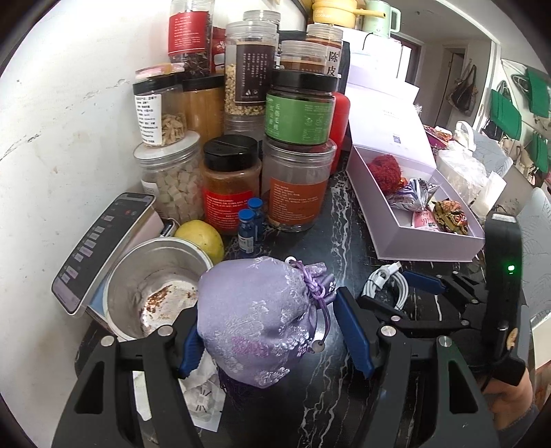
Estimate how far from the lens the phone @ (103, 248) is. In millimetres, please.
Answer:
142 mm
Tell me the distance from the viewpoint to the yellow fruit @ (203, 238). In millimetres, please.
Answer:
192 mm
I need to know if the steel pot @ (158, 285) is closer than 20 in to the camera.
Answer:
Yes
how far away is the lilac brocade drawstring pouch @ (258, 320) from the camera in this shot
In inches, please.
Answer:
3.1 in
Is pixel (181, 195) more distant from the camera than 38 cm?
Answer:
No
